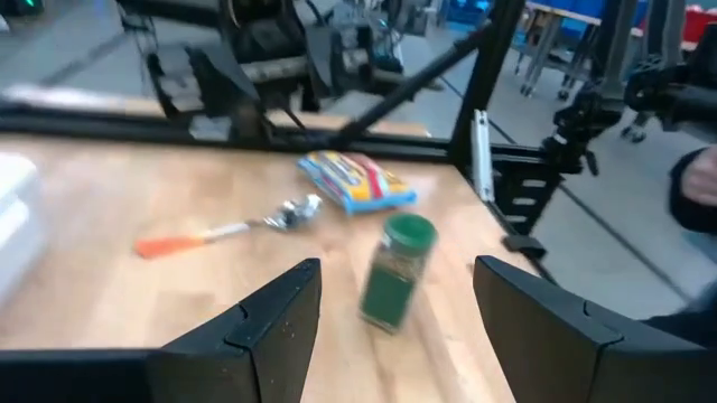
From the viewpoint of this photo, the point at (103, 58) is three hundred four centimetres away.
The distance from the camera to the point at (570, 39) is four hundred twenty-seven centimetres.
The scene depth at the point at (511, 209) is seventy-three centimetres.
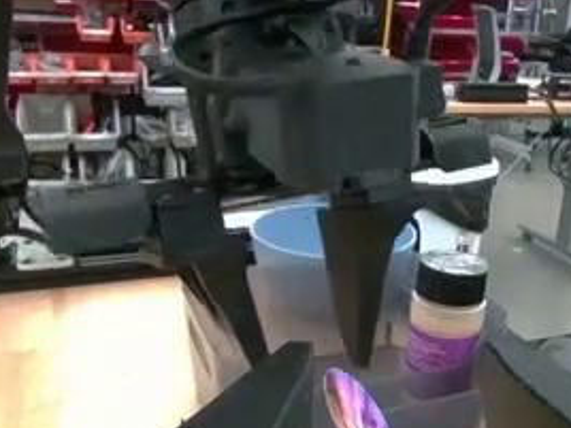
From the viewpoint of this photo, the point at (45, 167) is two hundred twenty centimetres away.
The distance from the camera to the point at (459, 30) is four hundred eighty-two centimetres.
The scene depth at the point at (501, 126) is four hundred eighty-five centimetres.
